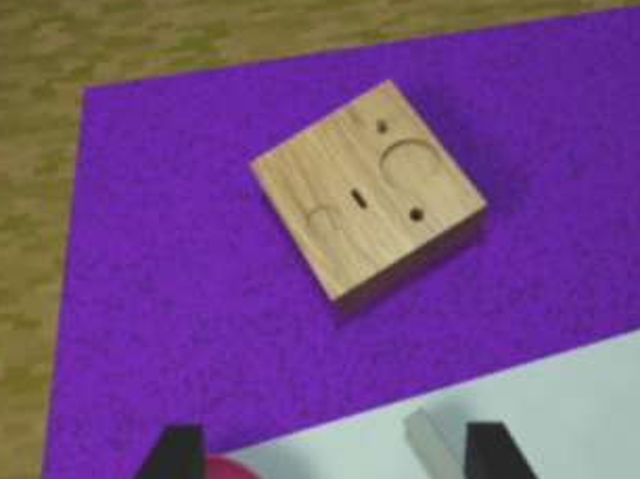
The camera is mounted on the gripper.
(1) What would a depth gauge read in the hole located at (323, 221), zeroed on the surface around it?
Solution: 3 millimetres
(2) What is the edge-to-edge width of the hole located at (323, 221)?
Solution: 26 millimetres
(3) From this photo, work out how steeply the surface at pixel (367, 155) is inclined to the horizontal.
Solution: 0°
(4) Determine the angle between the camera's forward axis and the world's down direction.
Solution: 23°
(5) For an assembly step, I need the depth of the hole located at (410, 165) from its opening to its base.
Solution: 7 millimetres
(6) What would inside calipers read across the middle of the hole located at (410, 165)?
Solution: 46 millimetres
